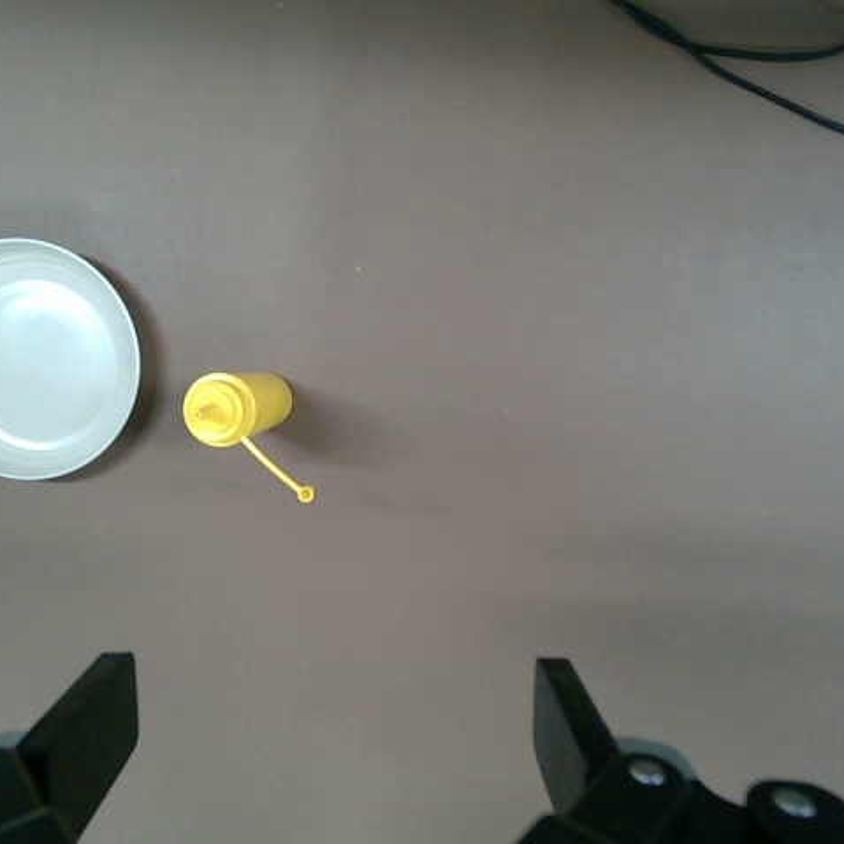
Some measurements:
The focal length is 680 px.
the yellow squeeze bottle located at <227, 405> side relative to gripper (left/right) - left
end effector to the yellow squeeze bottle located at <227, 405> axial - 262 mm
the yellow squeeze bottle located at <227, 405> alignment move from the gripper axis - 84 mm left, 42 mm up
